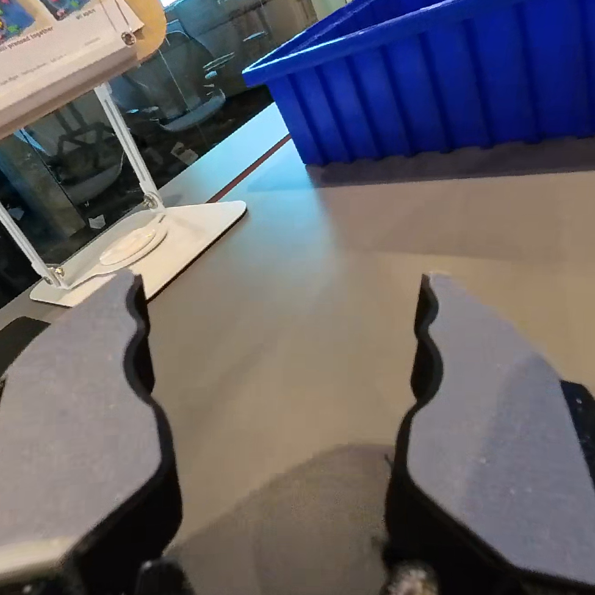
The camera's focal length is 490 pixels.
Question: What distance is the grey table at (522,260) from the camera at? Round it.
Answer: about 25 cm

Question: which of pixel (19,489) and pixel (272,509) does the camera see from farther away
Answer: pixel (272,509)

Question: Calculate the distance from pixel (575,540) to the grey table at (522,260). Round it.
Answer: about 20 cm

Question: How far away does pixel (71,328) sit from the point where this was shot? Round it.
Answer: about 10 cm

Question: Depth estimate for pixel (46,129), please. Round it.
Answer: about 323 cm

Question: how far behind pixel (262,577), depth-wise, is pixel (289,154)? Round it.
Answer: about 38 cm

